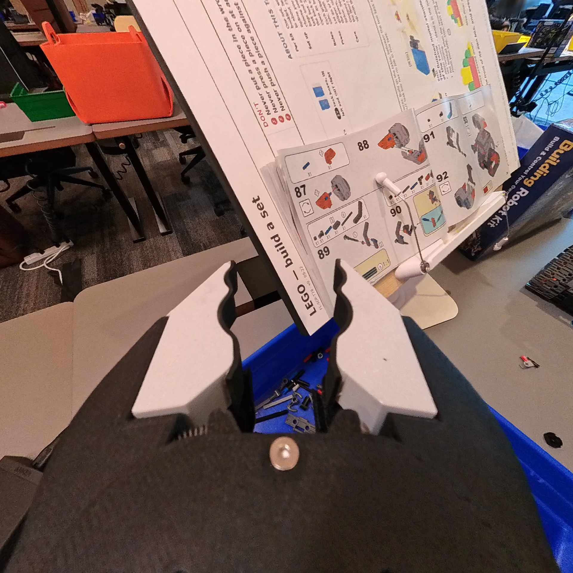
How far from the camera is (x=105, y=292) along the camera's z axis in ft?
1.376

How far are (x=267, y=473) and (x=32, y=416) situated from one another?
43.2 cm

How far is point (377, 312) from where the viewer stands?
93 millimetres

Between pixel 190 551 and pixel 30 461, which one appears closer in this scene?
pixel 190 551

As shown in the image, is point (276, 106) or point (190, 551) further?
point (276, 106)

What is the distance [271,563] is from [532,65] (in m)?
3.699

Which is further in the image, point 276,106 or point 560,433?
point 560,433

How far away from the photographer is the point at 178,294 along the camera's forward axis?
16.55 inches

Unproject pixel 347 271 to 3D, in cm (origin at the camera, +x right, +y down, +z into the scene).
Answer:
(3.0, -0.8, 11.9)

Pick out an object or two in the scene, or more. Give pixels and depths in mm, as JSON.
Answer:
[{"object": "blue bin", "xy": [279, 356], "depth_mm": 283}, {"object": "open instruction booklet", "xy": [372, 192], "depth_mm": 214}, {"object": "white stand", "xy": [434, 248], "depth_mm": 240}, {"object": "leaning white board", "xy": [279, 77], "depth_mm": 173}]

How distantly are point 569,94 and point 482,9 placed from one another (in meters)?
4.861

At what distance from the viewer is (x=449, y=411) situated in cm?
6.0

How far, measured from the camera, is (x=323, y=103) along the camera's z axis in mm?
191

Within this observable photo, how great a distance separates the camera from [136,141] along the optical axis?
2574 millimetres

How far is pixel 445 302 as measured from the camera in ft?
1.351

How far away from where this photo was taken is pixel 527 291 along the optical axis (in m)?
0.431

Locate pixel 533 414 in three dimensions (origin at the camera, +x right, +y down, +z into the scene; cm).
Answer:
(31.7, 16.4, 30.8)

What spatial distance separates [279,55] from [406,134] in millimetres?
127
